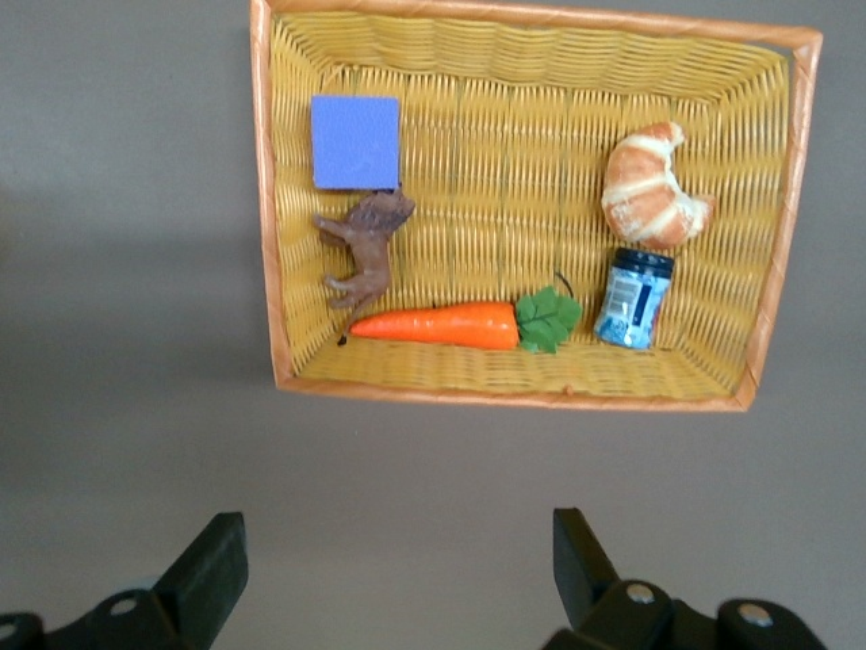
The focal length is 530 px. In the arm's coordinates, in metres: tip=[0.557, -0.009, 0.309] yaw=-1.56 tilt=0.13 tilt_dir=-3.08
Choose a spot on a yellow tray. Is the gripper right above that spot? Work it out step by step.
Yellow tray: pixel (518, 95)
Spot straight below the gripper: (417, 313)
Error right in the image ≈ 0.086 m
Error up in the image ≈ 0.174 m
Image right, in the arm's axes = (cos(yaw), sin(yaw)) = (cos(-1.56), sin(-1.56)) = (0.011, -1.000)
Image up, in the arm's axes = (-sin(yaw), cos(yaw)) = (1.000, 0.011)
Move = error right · image right + error up · image up = 0.086 · (0.011, -1.000) + 0.174 · (1.000, 0.011) = (0.175, -0.084) m
Goal = tip + move = (0.557, -0.009) + (0.175, -0.084) = (0.732, -0.093) m
Length of the move = √(0.175² + (-0.084)²) = 0.194 m
Lined up (within 0.02 m)? 0.194 ≥ 0.02, so no
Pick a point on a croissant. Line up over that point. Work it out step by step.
Croissant: pixel (644, 203)
Spot straight below the gripper: (417, 313)
Error right in the image ≈ 0.177 m
Error up in the image ≈ 0.089 m
Image right, in the arm's axes = (cos(yaw), sin(yaw)) = (cos(-1.56), sin(-1.56)) = (0.011, -1.000)
Image up, in the arm's axes = (-sin(yaw), cos(yaw)) = (1.000, 0.011)
Move = error right · image right + error up · image up = 0.177 · (0.011, -1.000) + 0.089 · (1.000, 0.011) = (0.091, -0.176) m
Goal = tip + move = (0.557, -0.009) + (0.091, -0.176) = (0.648, -0.185) m
Length of the move = √(0.091² + (-0.176)²) = 0.198 m
Lined up already (within 0.02 m)? 0.198 ≥ 0.02, so no
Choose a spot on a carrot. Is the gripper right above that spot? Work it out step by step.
Carrot: pixel (485, 325)
Spot straight below the gripper: (417, 313)
Error right in the image ≈ 0.057 m
Error up in the image ≈ -0.009 m
Image right, in the arm's axes = (cos(yaw), sin(yaw)) = (cos(-1.56), sin(-1.56)) = (0.011, -1.000)
Image up, in the arm's axes = (-sin(yaw), cos(yaw)) = (1.000, 0.011)
Move = error right · image right + error up · image up = 0.057 · (0.011, -1.000) + (-0.009) · (1.000, 0.011) = (-0.008, -0.057) m
Goal = tip + move = (0.557, -0.009) + (-0.008, -0.057) = (0.549, -0.066) m
Length of the move = √((-0.008)² + (-0.057)²) = 0.058 m
Lined up (within 0.02 m)? 0.058 ≥ 0.02, so no
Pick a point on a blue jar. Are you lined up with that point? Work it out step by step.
Blue jar: pixel (639, 280)
Spot straight below the gripper: (417, 313)
Error right in the image ≈ 0.179 m
Error up in the image ≈ 0.029 m
Image right, in the arm's axes = (cos(yaw), sin(yaw)) = (cos(-1.56), sin(-1.56)) = (0.011, -1.000)
Image up, in the arm's axes = (-sin(yaw), cos(yaw)) = (1.000, 0.011)
Move = error right · image right + error up · image up = 0.179 · (0.011, -1.000) + 0.029 · (1.000, 0.011) = (0.031, -0.179) m
Goal = tip + move = (0.557, -0.009) + (0.031, -0.179) = (0.588, -0.188) m
Length of the move = √(0.031² + (-0.179)²) = 0.182 m
Lined up (within 0.02 m)? 0.182 ≥ 0.02, so no
